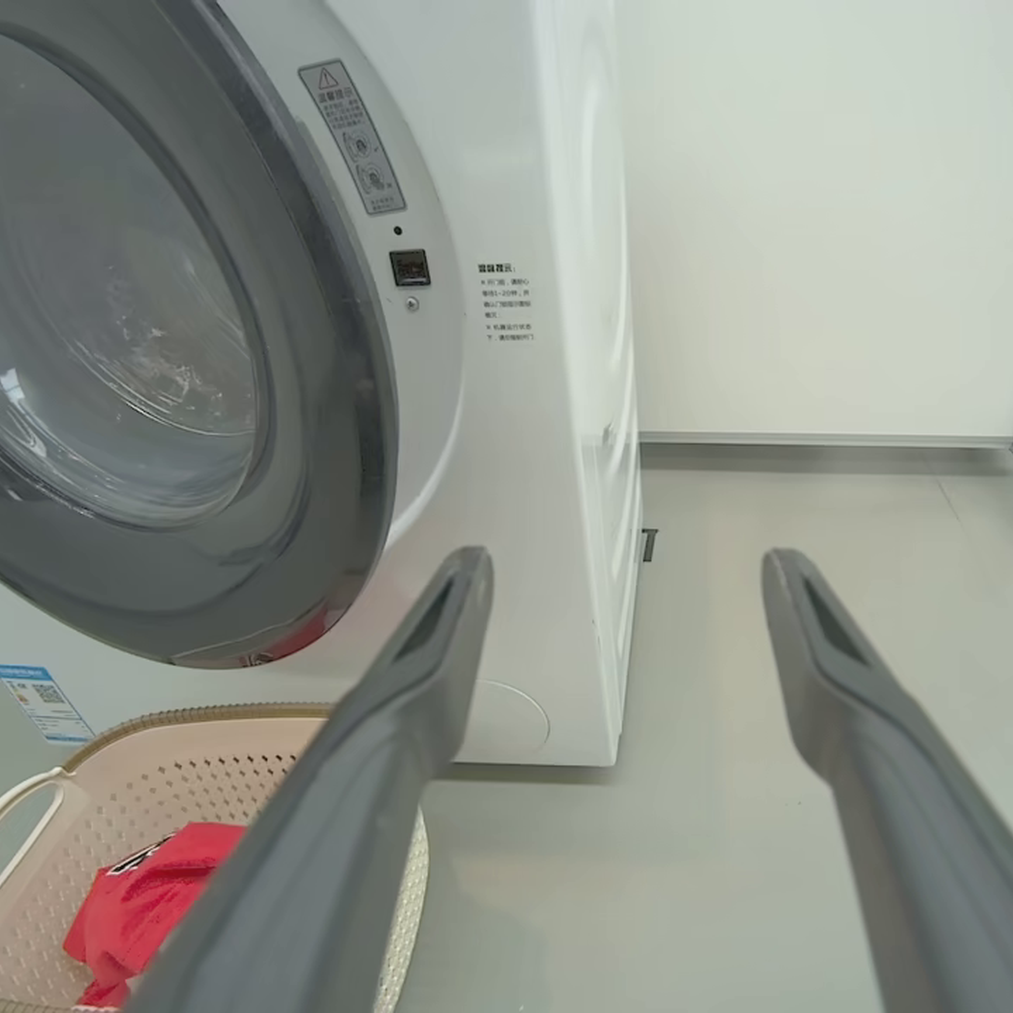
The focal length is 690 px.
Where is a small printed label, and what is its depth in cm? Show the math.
Pixel: (508, 307)
Endpoints: (500, 260), (513, 341)
Apparent size = √((513 − 500)² + (341 − 260)²) = 82 px
Real size ≈ 4.4 cm
Depth = focal length × real size / apparent size = 690 × 4.4 / 82 = 37.0 cm
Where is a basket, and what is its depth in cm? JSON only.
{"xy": [189, 764], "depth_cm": 55.0}
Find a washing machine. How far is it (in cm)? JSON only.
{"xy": [201, 173], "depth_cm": 29.5}
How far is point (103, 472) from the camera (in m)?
0.496
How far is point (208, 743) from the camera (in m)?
0.545
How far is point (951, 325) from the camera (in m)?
0.923
